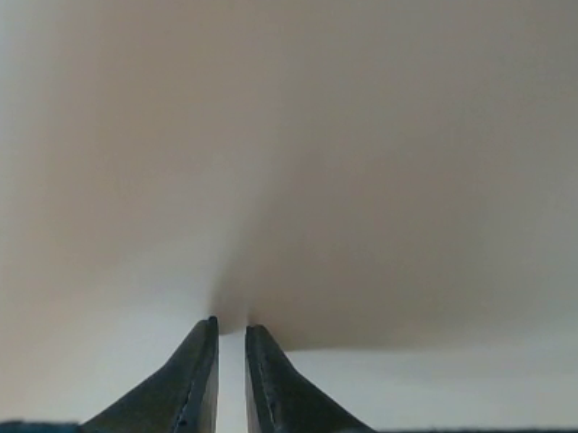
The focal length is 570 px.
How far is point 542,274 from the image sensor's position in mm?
124

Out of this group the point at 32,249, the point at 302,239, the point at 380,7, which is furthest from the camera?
the point at 32,249

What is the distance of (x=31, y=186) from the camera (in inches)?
5.80

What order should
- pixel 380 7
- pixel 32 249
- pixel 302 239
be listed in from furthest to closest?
pixel 32 249 > pixel 302 239 > pixel 380 7

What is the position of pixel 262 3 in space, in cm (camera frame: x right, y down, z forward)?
(-0.5, -4.3, 11.8)

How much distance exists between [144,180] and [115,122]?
0.050ft

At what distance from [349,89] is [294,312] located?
2.17 inches

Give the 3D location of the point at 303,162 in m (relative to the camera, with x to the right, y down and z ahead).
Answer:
(0.003, -0.012, 0.128)

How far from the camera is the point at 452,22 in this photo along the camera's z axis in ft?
0.367

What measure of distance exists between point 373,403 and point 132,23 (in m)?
0.108

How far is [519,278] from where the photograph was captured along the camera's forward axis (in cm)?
12.5

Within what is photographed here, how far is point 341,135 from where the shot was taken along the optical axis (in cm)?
12.4

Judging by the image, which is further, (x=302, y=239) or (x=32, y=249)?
(x=32, y=249)

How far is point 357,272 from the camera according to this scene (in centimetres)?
13.4

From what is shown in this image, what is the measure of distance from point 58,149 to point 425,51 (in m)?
0.089

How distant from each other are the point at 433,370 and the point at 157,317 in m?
0.073

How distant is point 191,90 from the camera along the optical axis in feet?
0.420

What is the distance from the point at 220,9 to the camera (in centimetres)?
12.0

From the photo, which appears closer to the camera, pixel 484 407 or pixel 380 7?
pixel 380 7

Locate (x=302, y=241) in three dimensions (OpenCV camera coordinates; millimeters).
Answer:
(3, 6, 134)

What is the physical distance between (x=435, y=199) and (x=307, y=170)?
0.028m

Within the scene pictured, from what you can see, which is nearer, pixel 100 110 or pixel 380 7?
pixel 380 7

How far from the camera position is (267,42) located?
0.121 m
